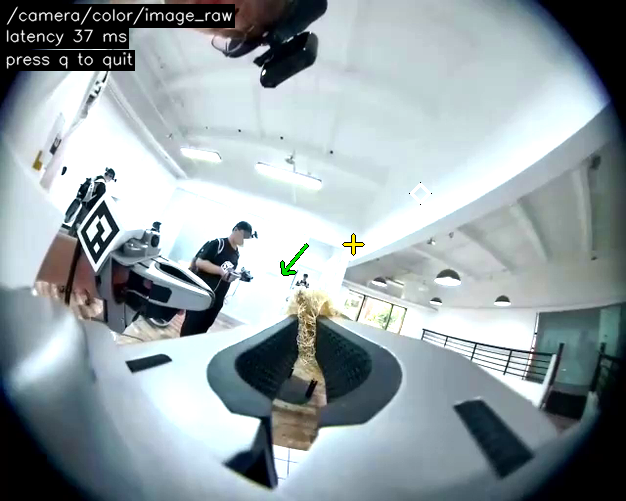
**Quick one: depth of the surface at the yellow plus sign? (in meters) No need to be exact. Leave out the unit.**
3.5

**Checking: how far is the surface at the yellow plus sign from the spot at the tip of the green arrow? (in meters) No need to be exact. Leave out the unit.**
1.8

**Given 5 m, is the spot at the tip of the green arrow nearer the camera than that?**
yes

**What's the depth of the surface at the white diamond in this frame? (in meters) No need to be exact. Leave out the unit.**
1.5

